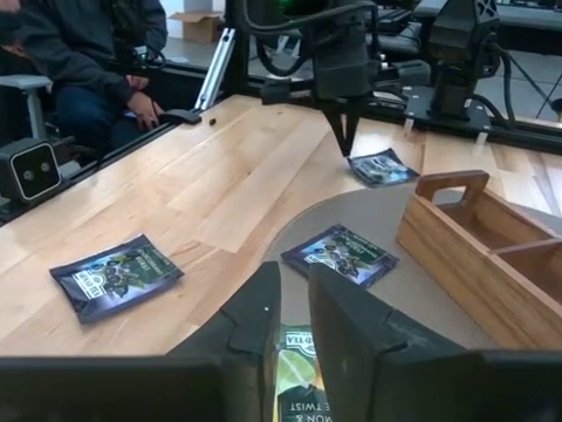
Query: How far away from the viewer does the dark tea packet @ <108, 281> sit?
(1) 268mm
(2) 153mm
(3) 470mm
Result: (1) 268mm
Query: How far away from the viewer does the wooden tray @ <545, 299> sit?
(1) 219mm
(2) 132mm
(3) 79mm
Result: (1) 219mm
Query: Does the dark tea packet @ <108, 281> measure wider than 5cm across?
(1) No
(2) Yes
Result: (2) Yes
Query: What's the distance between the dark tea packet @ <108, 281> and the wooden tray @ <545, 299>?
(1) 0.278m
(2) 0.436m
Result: (1) 0.278m
